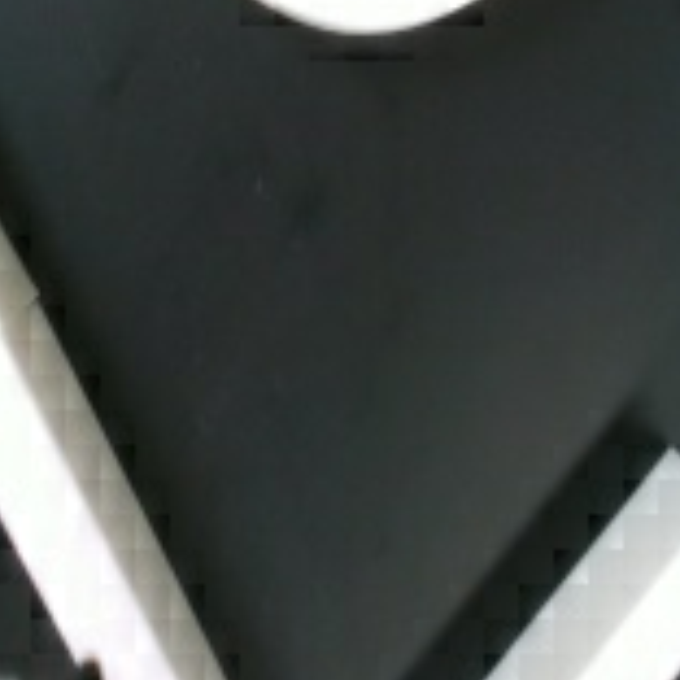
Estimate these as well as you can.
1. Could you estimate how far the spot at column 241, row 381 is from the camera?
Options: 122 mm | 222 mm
222 mm
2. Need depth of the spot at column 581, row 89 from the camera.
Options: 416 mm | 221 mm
221 mm
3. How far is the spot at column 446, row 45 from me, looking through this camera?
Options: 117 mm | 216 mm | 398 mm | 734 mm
216 mm
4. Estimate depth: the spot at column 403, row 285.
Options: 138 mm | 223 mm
223 mm
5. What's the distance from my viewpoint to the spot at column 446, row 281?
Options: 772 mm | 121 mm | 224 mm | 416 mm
224 mm
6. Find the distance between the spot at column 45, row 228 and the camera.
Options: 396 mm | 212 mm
212 mm
